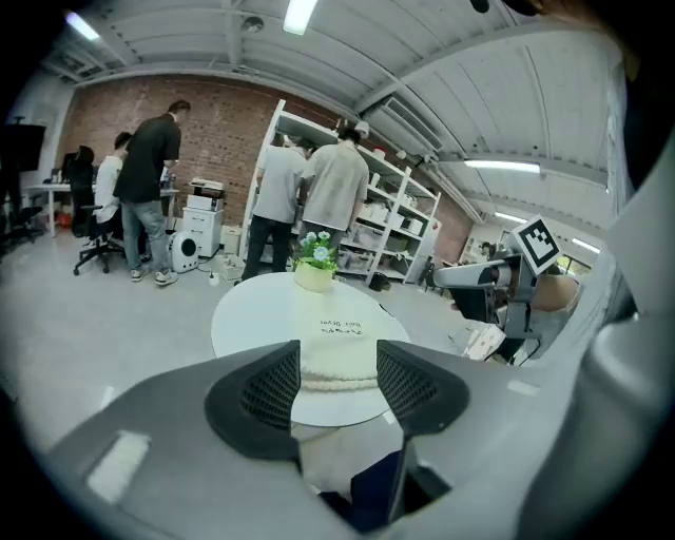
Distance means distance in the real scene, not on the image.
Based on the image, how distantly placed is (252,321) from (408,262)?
317.3 centimetres

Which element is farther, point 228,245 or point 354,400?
point 228,245

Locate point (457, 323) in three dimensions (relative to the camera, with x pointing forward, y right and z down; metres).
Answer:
(2.028, 1.752, 0.945)

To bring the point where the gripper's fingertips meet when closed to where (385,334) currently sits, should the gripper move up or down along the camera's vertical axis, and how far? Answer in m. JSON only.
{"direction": "down", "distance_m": 0.125}

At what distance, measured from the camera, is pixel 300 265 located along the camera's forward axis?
48.0cm

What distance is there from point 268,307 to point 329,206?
104.3 cm

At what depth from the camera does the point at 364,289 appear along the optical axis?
230.5cm

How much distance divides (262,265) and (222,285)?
28.15 inches

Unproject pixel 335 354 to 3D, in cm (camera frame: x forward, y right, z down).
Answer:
(25.6, -1.0, 16.4)

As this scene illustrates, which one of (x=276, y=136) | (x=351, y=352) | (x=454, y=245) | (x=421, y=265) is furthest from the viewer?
(x=454, y=245)

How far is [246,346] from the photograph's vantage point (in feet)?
0.730

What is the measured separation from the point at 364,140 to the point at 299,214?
1.742 m

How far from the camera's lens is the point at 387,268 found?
10.659 feet

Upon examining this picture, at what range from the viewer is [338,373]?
0.218 m

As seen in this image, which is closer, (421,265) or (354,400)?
(354,400)

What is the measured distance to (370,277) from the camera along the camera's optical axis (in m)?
2.496

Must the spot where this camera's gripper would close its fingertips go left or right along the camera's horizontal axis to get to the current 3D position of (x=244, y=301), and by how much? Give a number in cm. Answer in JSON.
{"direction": "left", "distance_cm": 23.6}

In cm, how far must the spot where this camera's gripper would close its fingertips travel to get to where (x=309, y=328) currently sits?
23.2

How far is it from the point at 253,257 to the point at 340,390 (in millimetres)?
1376

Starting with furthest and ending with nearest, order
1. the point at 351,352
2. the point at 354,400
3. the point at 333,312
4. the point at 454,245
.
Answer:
1. the point at 454,245
2. the point at 333,312
3. the point at 351,352
4. the point at 354,400

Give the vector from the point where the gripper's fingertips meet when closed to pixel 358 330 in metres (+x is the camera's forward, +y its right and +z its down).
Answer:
(0.239, 0.030, 0.107)

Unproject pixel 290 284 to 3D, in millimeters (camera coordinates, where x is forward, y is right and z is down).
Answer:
(475, -157, 71)

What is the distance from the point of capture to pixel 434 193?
2475 millimetres

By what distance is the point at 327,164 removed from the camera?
111.4cm

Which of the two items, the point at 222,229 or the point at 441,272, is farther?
the point at 222,229

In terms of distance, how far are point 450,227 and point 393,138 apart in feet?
8.875

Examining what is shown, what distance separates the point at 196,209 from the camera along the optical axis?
1358 mm
